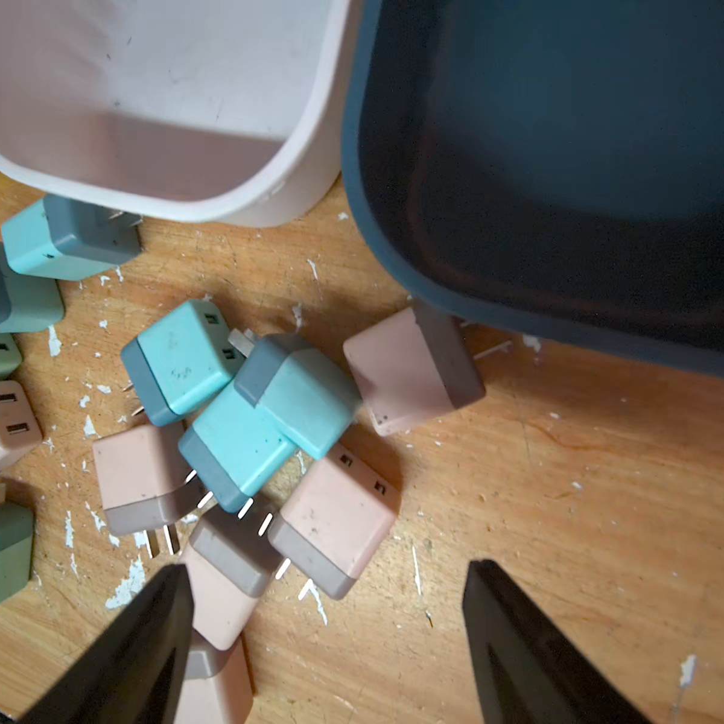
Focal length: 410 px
Query: Horizontal and vertical move so the jaws point at the dark blue tray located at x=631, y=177?
[A] right 11.5 centimetres, down 7.5 centimetres
[B] left 11.5 centimetres, up 7.5 centimetres
[C] right 11.5 centimetres, up 7.5 centimetres
[D] left 11.5 centimetres, down 7.5 centimetres
Result: [C] right 11.5 centimetres, up 7.5 centimetres
Query: the depth at the dark blue tray?
[A] 10.4 centimetres
[B] 23.1 centimetres
[C] 15.5 centimetres
Result: [C] 15.5 centimetres
